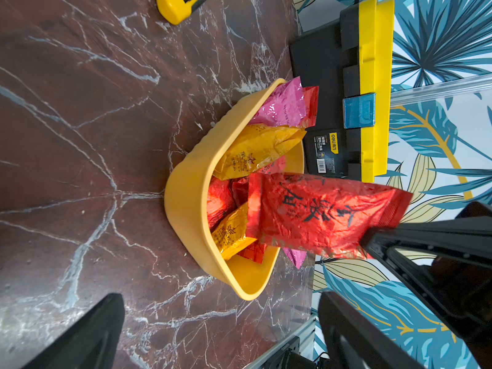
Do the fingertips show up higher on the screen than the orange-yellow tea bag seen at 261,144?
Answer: no
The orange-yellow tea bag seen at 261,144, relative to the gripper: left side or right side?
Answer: right
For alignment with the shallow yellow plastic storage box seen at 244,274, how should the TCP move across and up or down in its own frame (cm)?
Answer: right by 2.8 cm / down by 11.0 cm
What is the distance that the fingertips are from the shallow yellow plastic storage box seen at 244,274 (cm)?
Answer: 15.7 cm
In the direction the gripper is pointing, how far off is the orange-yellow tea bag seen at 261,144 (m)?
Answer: 0.126 m
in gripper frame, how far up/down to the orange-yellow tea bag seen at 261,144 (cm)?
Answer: up by 3.2 cm
